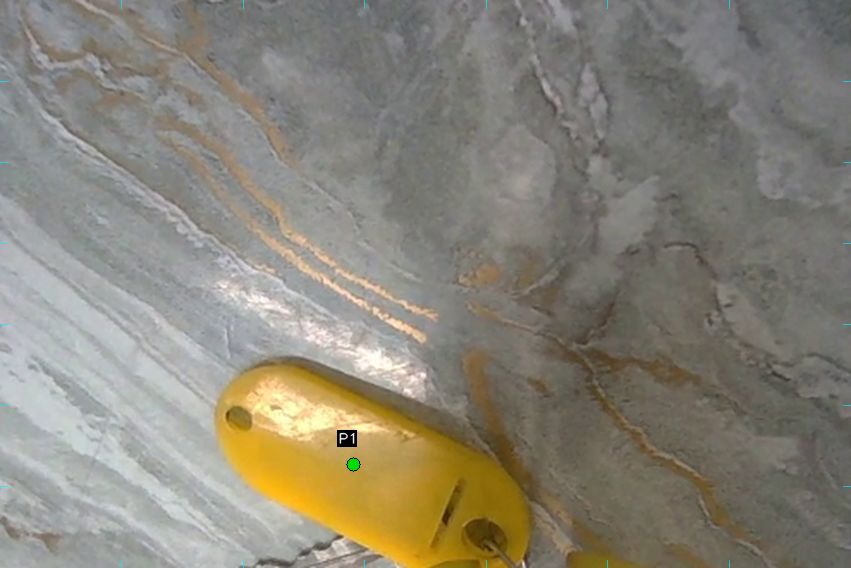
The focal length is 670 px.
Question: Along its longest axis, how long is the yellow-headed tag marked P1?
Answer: Approx. 5.0 centimetres

